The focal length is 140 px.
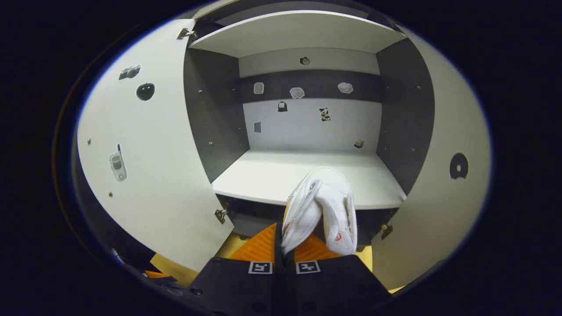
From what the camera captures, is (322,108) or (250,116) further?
(250,116)

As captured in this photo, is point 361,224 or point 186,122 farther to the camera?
point 361,224

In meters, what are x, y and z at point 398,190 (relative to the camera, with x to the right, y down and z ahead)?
(0.277, 0.077, 0.241)

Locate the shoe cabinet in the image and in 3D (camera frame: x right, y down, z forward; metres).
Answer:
(307, 145), at (0.092, -0.068, 0.494)

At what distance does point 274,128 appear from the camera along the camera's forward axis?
48.9 centimetres

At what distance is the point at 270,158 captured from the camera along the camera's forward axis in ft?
1.47

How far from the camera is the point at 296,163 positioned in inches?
16.01

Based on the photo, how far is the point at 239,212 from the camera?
478 millimetres

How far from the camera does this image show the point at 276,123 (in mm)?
476

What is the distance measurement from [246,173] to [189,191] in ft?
0.54

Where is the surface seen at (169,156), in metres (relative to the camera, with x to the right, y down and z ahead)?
(-0.216, -0.013, 0.204)

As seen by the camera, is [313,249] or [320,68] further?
[320,68]

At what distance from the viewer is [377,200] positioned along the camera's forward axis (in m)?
0.23

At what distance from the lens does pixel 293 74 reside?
36.7cm

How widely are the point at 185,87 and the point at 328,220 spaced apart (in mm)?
371

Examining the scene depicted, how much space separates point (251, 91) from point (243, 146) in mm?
233

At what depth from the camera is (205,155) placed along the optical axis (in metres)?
0.32

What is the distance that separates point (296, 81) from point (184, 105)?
33.6 centimetres
